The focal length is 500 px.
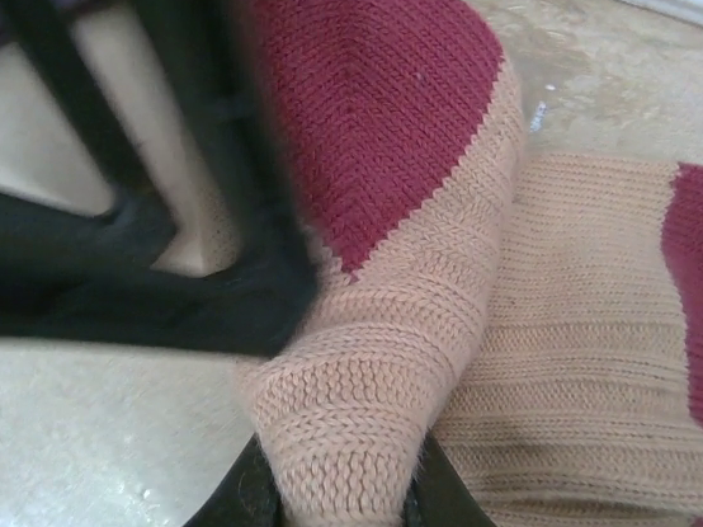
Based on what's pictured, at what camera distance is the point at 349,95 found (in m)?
0.097

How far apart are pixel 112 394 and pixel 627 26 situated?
0.576 ft

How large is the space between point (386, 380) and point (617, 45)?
0.132 meters

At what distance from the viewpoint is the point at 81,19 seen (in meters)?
0.158

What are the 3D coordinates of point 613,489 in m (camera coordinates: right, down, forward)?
(0.050, 0.043, 0.096)

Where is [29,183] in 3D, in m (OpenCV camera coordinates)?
(-0.089, -0.022, 0.134)

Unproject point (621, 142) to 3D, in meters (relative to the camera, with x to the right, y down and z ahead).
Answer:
(0.072, -0.032, 0.136)

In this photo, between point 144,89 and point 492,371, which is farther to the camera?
point 144,89

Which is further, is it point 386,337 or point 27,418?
point 27,418

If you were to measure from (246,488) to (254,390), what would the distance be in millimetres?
17

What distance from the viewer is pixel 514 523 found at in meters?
0.098

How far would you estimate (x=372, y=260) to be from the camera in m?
0.091

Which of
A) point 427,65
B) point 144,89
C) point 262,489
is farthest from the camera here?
point 144,89

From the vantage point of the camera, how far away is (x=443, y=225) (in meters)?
0.099

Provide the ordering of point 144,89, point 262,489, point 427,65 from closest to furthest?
point 262,489, point 427,65, point 144,89

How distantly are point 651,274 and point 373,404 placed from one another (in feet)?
0.260

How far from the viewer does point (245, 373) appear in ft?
0.272

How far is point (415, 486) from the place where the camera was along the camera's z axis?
0.223 feet

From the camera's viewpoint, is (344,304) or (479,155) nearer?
(344,304)

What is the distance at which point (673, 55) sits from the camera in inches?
5.79

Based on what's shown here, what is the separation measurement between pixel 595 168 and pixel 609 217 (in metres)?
0.014

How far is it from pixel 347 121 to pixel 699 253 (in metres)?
0.088

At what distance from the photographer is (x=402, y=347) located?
8.1 cm
